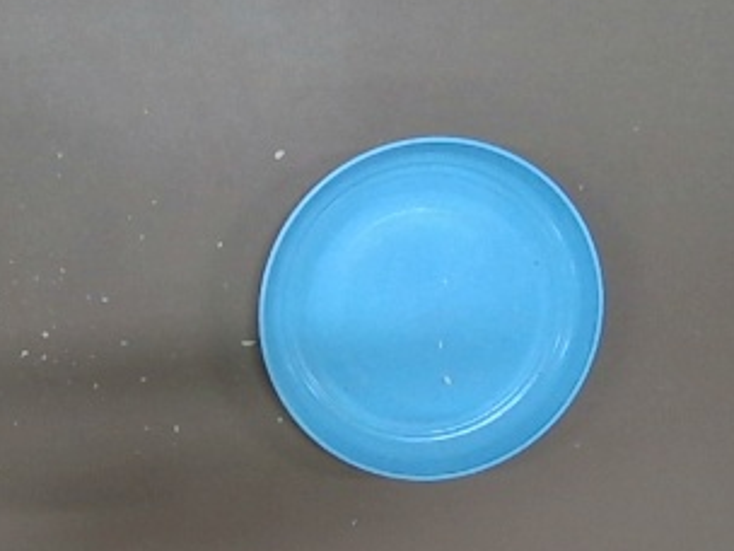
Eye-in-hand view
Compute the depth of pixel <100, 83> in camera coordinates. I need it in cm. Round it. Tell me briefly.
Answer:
Around 52 centimetres.
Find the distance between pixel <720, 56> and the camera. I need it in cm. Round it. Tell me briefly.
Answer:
58 centimetres.
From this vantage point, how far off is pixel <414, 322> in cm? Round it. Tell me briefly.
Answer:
Approximately 57 centimetres.
